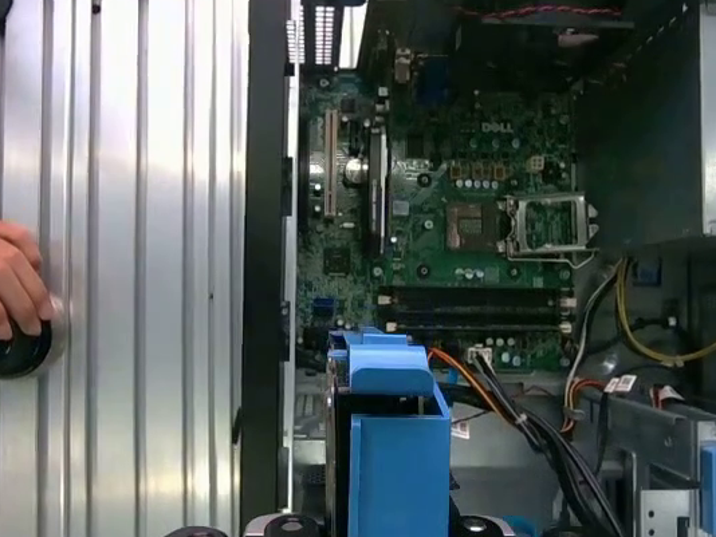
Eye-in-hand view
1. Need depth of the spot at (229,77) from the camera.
0.458 metres.
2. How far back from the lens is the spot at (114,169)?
0.444 metres.
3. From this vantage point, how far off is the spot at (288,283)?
0.278 metres.
